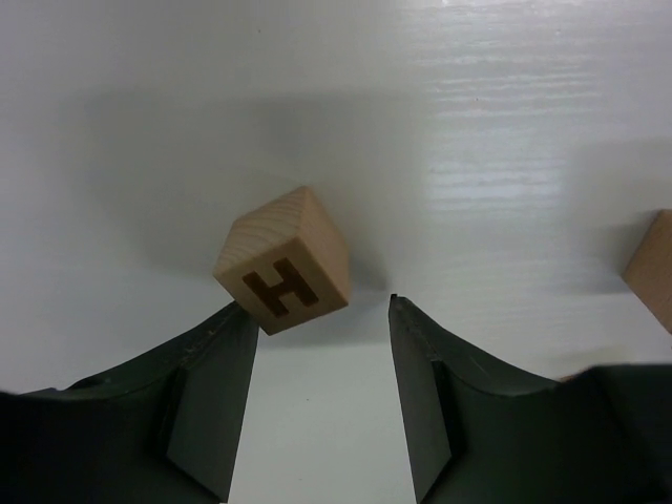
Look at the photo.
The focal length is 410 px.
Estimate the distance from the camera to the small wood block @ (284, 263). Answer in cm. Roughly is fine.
Roughly 11 centimeters.
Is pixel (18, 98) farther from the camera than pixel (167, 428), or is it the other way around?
Pixel (18, 98).
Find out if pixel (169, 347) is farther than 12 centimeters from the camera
No.
